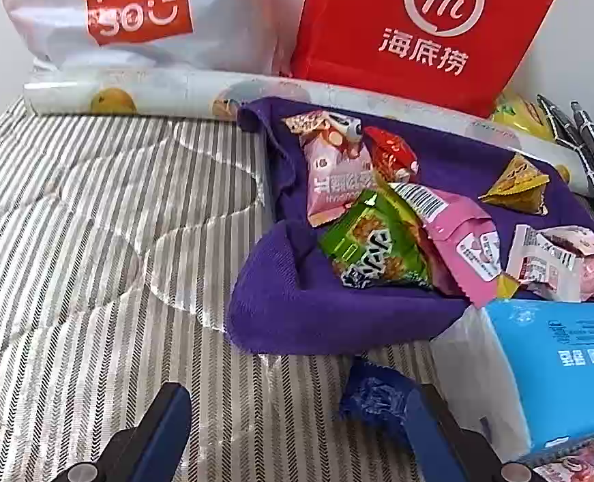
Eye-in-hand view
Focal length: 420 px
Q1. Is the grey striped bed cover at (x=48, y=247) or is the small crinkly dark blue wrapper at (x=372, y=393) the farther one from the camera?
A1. The grey striped bed cover.

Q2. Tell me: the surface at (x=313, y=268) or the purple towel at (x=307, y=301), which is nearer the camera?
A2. The purple towel at (x=307, y=301).

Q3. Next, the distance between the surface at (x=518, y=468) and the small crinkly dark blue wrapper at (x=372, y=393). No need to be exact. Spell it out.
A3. Five inches.

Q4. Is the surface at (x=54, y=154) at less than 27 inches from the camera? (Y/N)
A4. Y.

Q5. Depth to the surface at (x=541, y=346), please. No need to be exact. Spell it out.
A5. Seven inches.

